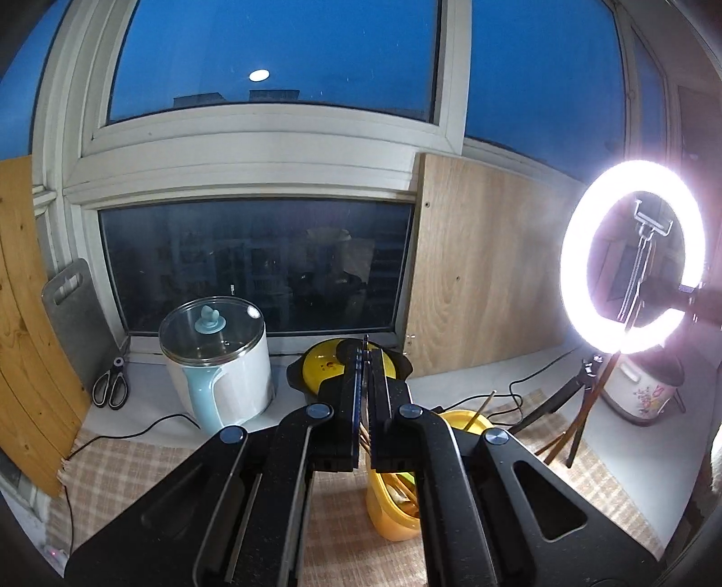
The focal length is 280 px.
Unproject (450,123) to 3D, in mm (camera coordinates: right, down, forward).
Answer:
(151, -277, 402)

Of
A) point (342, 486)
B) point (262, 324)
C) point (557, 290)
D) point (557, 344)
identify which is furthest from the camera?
point (557, 344)

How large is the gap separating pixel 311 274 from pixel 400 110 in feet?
1.110

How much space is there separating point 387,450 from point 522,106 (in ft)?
2.219

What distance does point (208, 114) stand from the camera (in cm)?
30.5

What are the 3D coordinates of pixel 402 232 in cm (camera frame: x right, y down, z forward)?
(7.7, -10.2, 52.7)

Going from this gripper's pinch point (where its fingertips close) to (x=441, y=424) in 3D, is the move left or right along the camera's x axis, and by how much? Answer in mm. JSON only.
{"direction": "right", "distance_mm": 23}

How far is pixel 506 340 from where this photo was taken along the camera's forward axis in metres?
0.568

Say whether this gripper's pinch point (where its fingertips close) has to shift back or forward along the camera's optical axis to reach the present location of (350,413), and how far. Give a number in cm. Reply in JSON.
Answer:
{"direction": "back", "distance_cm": 5.1}

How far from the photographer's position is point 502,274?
0.500 m

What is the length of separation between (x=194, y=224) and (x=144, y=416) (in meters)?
0.352

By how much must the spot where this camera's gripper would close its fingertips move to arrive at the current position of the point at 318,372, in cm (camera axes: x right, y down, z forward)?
(-6.3, 9.1, 25.6)

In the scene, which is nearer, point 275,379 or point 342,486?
point 342,486

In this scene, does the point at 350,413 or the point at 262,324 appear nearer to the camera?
the point at 350,413

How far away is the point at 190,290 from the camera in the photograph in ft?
1.542

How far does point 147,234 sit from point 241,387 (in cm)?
33.8

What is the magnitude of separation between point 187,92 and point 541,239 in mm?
719

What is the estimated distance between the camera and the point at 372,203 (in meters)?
0.488

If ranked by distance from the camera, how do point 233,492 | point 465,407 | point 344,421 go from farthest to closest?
point 465,407, point 344,421, point 233,492

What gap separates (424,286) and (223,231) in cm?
36.4

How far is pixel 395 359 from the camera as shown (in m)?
0.454

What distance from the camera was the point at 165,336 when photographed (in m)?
0.318

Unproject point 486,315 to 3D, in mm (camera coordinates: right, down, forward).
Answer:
(252, 61, 523)

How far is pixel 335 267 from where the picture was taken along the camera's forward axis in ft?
1.734

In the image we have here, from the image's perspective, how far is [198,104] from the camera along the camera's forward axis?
30.7cm

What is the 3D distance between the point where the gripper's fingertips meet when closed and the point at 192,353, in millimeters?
281
